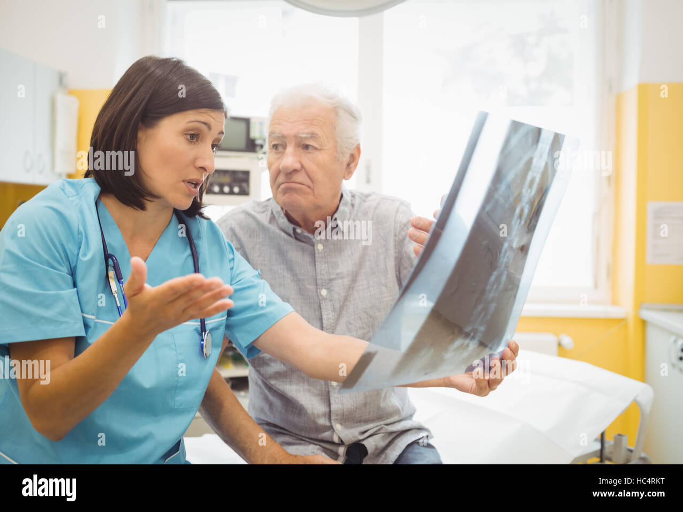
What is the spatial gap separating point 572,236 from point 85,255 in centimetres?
241

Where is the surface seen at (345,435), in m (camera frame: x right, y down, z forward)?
(0.01, 0.41, 1.05)

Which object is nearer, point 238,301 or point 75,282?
point 75,282

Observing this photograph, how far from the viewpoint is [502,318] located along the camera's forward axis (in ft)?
2.41

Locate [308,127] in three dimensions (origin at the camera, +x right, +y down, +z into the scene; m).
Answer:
(-0.07, -0.29, 1.06)

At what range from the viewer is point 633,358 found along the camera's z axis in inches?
83.6

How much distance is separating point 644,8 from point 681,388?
1.68 m

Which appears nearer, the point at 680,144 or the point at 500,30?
the point at 680,144

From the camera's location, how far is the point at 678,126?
6.98 ft

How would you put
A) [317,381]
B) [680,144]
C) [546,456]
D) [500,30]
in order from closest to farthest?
[317,381] < [546,456] < [680,144] < [500,30]

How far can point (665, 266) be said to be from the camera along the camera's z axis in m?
2.13

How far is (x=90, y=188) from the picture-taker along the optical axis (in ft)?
2.37

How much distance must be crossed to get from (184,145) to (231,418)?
557 mm

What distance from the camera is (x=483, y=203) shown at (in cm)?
60

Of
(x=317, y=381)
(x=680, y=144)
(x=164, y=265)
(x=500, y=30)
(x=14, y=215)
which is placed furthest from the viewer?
(x=500, y=30)

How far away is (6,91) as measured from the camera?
201cm

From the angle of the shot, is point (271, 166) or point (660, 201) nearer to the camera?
point (271, 166)

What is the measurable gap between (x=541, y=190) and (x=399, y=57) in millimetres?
2116

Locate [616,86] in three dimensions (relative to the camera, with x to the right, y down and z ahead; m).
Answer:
(1.40, -0.86, 2.36)

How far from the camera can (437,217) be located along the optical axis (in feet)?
1.88

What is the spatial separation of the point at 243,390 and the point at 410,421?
3.81 ft

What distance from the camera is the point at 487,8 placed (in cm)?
250

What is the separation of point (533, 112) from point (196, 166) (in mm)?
2222
